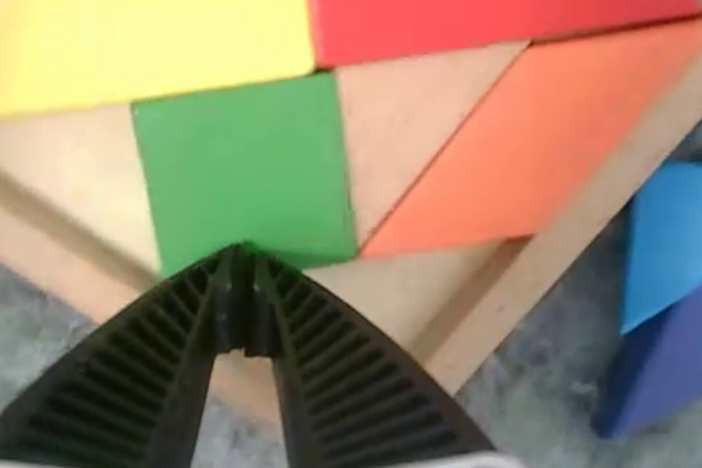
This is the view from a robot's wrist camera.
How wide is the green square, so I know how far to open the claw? The green square: about 3.6 cm.
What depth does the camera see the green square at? The depth is 11.5 cm.
